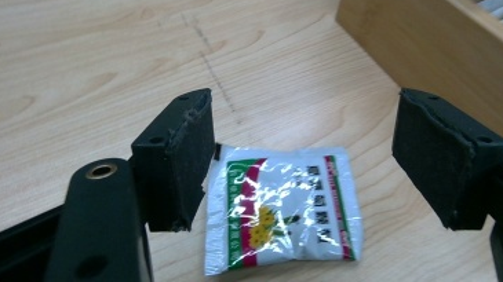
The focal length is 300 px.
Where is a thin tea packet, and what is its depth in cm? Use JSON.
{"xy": [284, 215], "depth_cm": 15.5}
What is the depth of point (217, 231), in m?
0.149
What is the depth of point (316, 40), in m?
0.248
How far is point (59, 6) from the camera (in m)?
0.247
